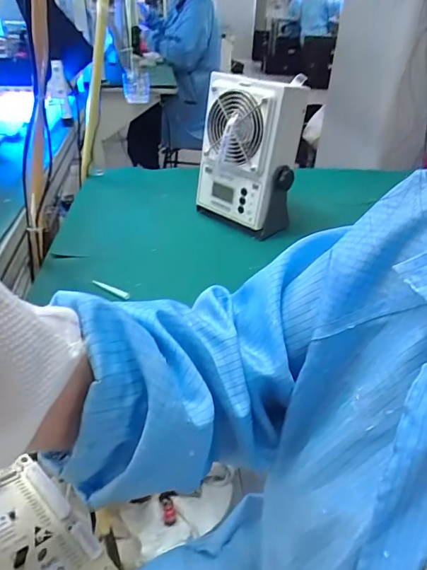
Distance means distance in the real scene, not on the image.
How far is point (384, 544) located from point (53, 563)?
6.77 inches

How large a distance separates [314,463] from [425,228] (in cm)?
16.0

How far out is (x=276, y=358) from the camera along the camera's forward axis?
29.0 centimetres

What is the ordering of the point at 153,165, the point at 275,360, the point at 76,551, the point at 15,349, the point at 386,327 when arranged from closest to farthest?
the point at 15,349 → the point at 76,551 → the point at 386,327 → the point at 275,360 → the point at 153,165

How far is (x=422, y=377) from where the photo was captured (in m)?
0.21

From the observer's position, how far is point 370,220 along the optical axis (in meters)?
0.27

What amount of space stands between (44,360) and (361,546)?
0.19 m

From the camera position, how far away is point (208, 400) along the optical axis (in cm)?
22.4

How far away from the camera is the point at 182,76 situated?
7.398 ft

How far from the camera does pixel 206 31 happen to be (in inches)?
89.59

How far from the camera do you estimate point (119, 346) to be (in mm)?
205

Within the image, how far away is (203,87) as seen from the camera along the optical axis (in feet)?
7.84

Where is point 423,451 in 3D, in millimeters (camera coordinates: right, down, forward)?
(101, 80, 204)

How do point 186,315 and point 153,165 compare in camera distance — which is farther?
point 153,165

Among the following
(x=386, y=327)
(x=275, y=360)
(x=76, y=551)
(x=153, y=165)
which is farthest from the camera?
(x=153, y=165)

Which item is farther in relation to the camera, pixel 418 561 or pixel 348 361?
pixel 348 361

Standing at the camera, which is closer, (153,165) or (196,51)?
(196,51)

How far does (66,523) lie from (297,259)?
23.3 cm

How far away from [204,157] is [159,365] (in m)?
0.61

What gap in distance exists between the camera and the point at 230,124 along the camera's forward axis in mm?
686

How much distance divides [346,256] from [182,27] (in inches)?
90.84

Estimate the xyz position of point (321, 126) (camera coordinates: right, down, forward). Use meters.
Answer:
(0.692, -1.018, 2.723)

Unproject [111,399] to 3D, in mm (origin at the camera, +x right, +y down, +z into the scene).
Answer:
(-46, 51, 189)
